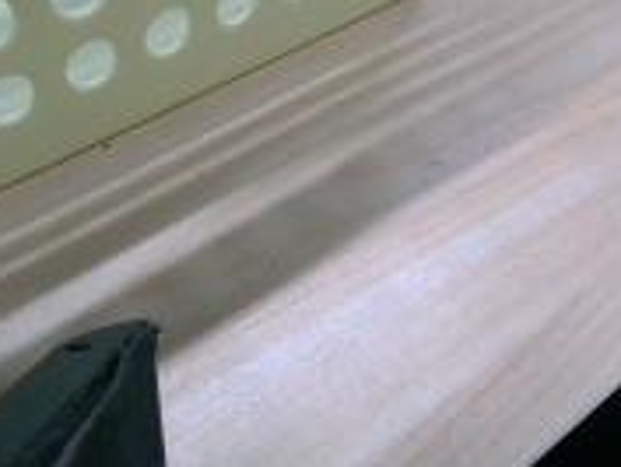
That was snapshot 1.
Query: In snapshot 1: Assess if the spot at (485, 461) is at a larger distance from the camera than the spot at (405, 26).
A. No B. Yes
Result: A
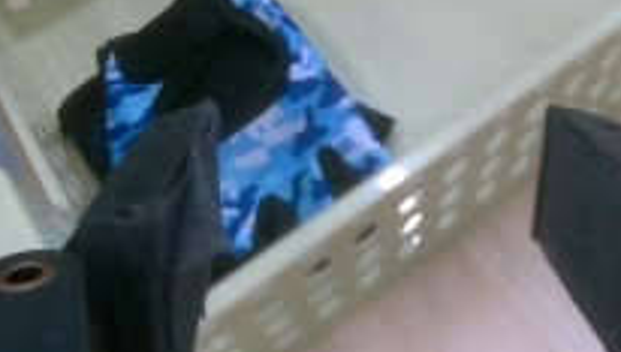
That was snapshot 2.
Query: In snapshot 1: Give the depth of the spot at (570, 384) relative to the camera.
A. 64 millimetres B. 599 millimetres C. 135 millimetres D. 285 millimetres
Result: C
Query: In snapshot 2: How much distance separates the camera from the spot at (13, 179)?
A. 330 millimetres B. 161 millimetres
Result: B
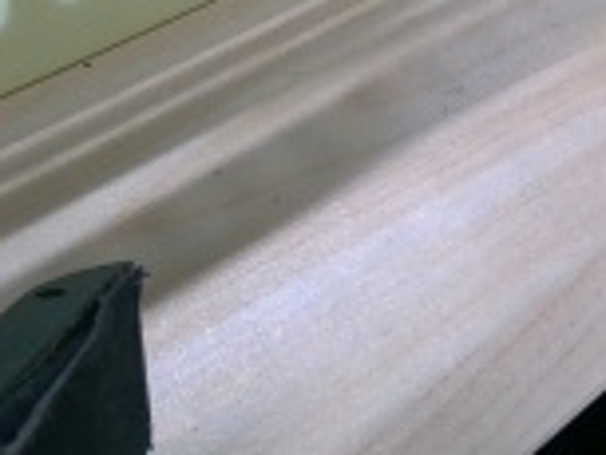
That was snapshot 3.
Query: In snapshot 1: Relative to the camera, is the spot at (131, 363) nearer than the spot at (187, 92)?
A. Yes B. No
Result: A
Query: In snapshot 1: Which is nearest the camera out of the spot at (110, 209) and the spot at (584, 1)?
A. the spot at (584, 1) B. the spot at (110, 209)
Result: B
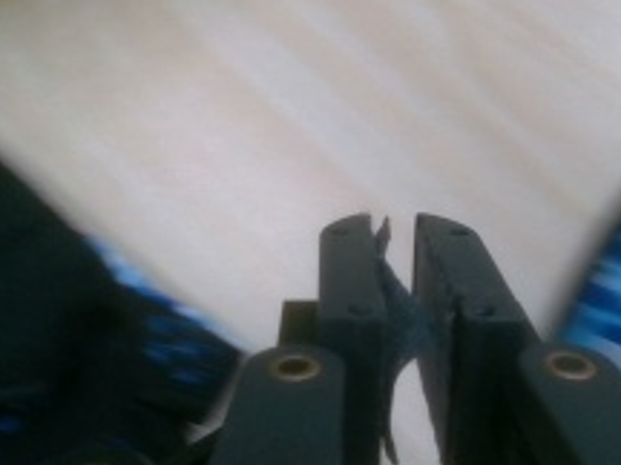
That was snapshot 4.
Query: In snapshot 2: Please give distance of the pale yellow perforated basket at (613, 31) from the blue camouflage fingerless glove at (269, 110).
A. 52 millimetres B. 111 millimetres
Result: B
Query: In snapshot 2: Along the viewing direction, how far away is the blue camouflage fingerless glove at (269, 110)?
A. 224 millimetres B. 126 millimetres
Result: A
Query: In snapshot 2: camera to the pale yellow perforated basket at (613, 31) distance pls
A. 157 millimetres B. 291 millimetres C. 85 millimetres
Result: A
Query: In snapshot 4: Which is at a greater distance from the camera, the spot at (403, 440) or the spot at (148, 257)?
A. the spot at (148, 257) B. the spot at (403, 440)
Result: A
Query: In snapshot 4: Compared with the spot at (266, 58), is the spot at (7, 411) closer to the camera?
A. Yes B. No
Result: A
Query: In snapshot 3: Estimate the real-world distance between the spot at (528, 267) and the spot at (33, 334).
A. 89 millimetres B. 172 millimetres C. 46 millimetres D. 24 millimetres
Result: A
